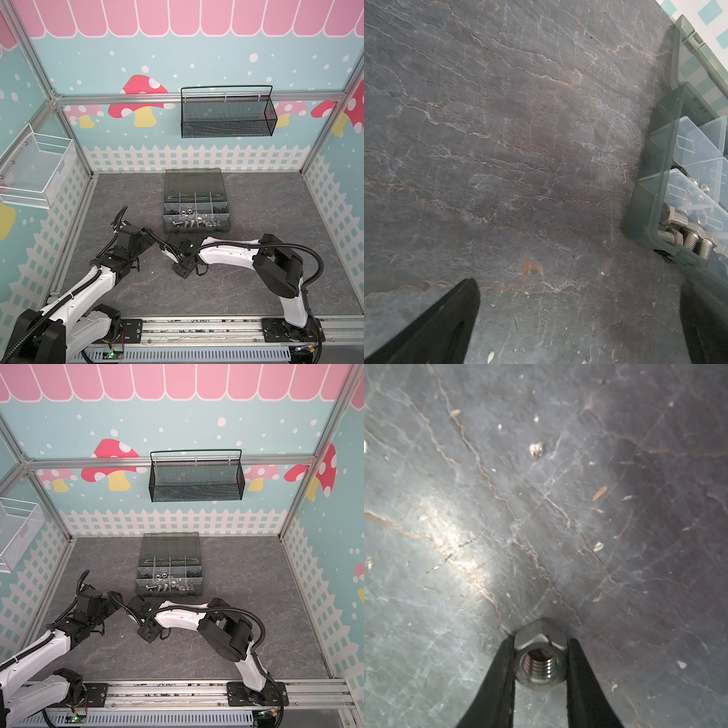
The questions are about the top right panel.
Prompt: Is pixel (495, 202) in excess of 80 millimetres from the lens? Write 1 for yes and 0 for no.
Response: 1

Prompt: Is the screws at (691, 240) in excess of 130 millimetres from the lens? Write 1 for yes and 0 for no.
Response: 1

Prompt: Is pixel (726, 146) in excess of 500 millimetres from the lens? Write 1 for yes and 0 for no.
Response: 0

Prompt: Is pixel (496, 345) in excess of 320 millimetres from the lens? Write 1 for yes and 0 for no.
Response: 0

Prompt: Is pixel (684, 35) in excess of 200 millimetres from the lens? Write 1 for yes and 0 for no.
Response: 1

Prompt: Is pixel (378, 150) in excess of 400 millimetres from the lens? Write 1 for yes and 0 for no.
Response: 0

